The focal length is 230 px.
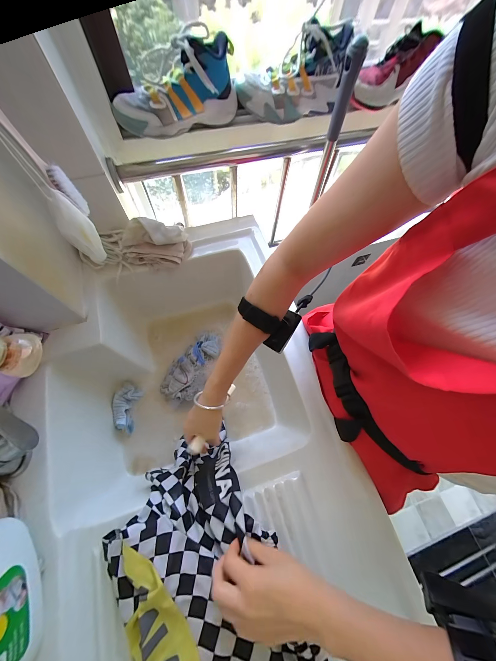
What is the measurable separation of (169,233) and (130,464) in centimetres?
51.5

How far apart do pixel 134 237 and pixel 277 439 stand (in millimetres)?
506

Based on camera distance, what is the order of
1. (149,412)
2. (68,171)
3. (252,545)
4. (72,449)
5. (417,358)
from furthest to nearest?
(149,412) > (72,449) > (68,171) > (252,545) > (417,358)

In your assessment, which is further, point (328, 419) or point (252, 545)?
point (328, 419)

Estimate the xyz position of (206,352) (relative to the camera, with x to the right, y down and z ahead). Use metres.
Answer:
(-0.110, 0.059, 0.623)

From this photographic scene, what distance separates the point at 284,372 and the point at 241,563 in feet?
1.257

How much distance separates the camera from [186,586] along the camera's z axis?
311 millimetres

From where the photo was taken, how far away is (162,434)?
0.555 meters

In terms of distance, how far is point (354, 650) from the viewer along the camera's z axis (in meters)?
0.221

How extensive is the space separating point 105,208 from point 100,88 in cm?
18.4

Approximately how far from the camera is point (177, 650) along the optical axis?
0.292 m

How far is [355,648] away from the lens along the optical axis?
22.1cm

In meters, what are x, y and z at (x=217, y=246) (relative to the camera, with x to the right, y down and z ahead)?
(-0.071, -0.197, 0.558)

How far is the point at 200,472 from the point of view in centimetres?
40.8

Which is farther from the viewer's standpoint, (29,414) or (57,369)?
(57,369)

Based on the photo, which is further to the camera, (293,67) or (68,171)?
(293,67)

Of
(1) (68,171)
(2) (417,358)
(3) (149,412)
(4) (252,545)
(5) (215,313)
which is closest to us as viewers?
(2) (417,358)

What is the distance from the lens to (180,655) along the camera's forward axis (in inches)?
11.42

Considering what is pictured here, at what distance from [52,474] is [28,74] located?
1.839 feet

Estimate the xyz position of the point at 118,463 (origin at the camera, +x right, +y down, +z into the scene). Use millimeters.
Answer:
(-284, 293, 513)

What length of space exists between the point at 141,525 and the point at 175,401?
10.73 inches

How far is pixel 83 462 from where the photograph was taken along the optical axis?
0.444m

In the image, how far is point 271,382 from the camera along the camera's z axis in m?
0.602
